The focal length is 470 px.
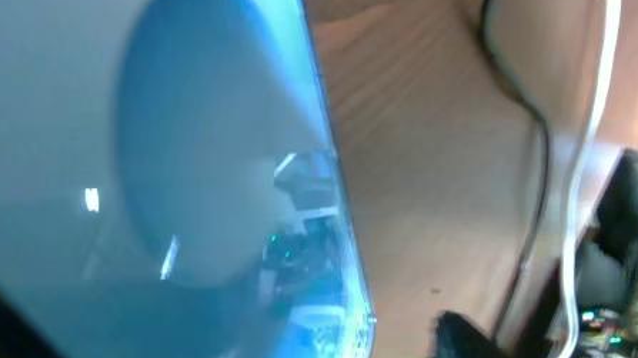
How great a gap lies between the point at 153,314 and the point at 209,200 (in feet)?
0.073

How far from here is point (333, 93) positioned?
0.117 meters

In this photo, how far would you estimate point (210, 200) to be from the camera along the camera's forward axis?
84mm

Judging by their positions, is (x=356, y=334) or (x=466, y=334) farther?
(x=356, y=334)

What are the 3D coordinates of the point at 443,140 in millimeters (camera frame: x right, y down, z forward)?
(48, -15, 180)

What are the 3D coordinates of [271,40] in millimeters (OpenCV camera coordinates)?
(-9, -25, 85)

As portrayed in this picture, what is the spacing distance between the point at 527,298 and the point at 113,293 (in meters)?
0.429

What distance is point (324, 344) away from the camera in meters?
0.126

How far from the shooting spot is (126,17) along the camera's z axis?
0.205 ft

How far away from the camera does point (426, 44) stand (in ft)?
0.486

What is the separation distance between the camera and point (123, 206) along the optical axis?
71mm

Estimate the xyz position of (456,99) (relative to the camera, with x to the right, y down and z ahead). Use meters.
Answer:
(0.053, -0.031, 0.179)

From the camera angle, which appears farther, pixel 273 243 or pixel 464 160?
pixel 464 160

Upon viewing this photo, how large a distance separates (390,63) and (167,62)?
3.14 inches

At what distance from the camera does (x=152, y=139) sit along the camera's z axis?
0.072 meters

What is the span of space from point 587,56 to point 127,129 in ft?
1.201

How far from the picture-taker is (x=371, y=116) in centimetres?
13.4

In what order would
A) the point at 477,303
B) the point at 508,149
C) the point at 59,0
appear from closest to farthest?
1. the point at 59,0
2. the point at 508,149
3. the point at 477,303

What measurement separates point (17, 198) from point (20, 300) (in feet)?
0.049

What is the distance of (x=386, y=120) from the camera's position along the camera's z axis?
0.466 feet

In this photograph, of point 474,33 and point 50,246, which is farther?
point 474,33

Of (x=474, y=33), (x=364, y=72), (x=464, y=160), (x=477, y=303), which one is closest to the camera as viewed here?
(x=364, y=72)

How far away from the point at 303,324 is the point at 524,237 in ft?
0.915
